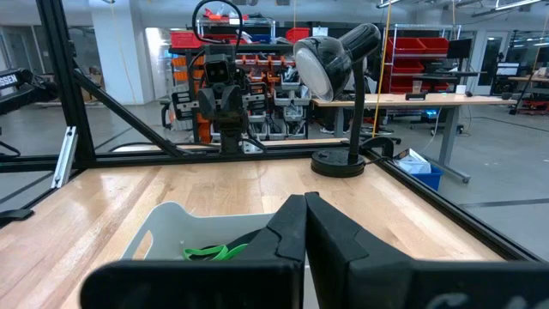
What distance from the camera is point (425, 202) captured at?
0.516 metres

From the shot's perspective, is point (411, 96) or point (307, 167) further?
point (411, 96)

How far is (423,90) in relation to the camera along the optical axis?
2801 mm

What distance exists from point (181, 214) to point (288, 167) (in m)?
0.370

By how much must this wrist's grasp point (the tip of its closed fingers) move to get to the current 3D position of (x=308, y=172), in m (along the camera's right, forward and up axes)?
(0.066, 0.550, -0.020)

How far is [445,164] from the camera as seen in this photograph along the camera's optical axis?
9.074 ft

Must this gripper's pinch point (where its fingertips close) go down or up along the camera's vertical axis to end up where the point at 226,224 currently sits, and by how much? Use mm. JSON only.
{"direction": "down", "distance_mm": 72}

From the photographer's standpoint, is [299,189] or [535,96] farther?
[535,96]

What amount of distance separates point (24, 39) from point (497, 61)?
7.778m

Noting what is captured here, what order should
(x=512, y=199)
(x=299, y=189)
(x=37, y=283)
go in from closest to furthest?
(x=37, y=283), (x=299, y=189), (x=512, y=199)

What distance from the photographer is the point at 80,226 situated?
444mm

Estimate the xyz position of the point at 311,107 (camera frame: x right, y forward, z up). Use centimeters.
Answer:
(32.6, 254.0, 43.9)

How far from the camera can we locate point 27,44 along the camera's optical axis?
14.268 feet

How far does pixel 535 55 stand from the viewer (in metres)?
4.658

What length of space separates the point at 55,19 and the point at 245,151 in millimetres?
498

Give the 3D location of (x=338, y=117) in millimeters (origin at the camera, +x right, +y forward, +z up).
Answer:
(584, 2604, 362)

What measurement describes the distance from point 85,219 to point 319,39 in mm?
517

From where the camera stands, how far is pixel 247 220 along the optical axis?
36.9 centimetres

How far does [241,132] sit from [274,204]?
0.276m

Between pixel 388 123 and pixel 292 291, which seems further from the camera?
pixel 388 123

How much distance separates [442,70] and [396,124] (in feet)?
2.978

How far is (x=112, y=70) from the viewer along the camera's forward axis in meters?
4.770

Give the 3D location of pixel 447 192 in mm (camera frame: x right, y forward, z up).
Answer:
(1487, 2397, -319)

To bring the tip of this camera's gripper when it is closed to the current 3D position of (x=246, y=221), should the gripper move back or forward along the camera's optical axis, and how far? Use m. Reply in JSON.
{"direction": "forward", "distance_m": 0.260}

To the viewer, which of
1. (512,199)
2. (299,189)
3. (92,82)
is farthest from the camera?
(512,199)

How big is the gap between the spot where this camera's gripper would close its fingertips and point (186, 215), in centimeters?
28.5

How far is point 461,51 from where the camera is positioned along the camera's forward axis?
361.0cm
